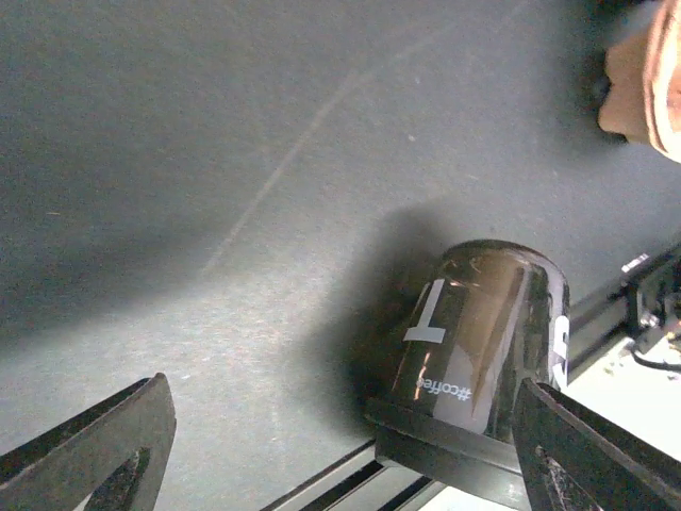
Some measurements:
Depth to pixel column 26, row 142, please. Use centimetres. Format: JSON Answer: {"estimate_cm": 13.0}
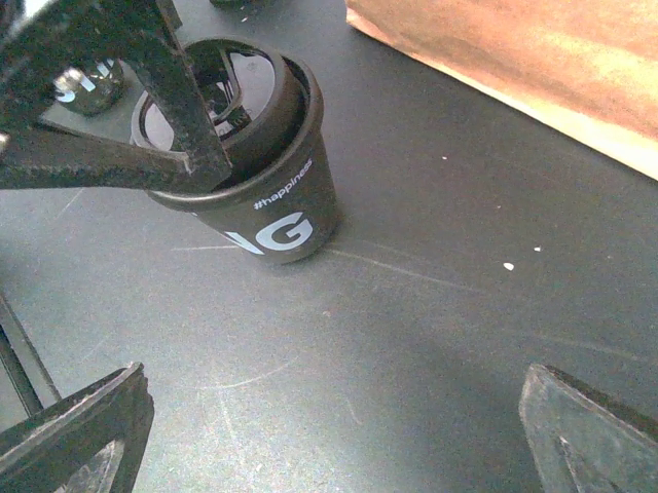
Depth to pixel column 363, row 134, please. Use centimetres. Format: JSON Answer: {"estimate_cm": 27.6}
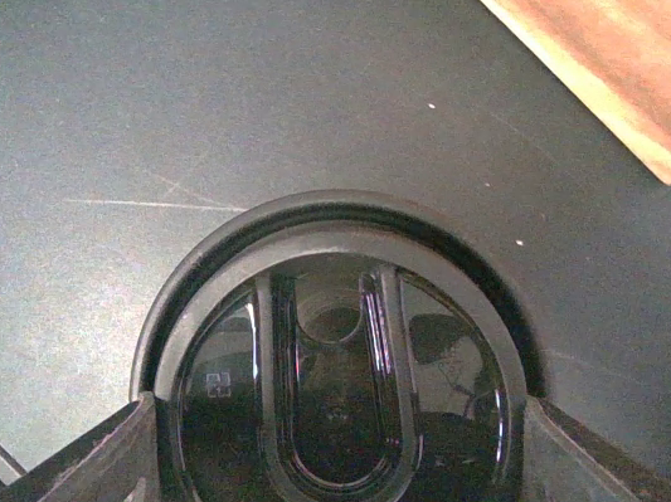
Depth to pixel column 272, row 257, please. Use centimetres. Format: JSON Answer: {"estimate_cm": 9.8}
